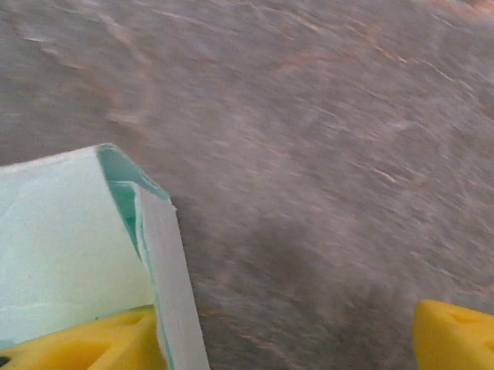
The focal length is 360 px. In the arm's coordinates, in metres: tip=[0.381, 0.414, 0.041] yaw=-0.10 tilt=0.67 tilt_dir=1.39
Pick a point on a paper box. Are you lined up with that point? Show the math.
Paper box: at (64, 241)
Going straight down, the gripper lands at: (292, 308)
Offset right in the image ~ -0.050 m
Offset up in the image ~ 0.018 m
Image right, in the arm's axes = (cos(yaw), sin(yaw)) = (cos(-0.10), sin(-0.10)) = (0.995, -0.100)
Image up, in the arm's axes = (-sin(yaw), cos(yaw)) = (0.100, 0.995)
Move = offset right * image right + offset up * image up = -0.050 * (0.995, -0.100) + 0.018 * (0.100, 0.995) = (-0.048, 0.023) m
New position = tip + move = (0.381, 0.414) + (-0.048, 0.023) = (0.333, 0.437) m
Distance to move = sqrt((-0.048)**2 + 0.023**2) = 0.053 m
Lined up (within 0.02 m)? 0.053 >= 0.02, so no
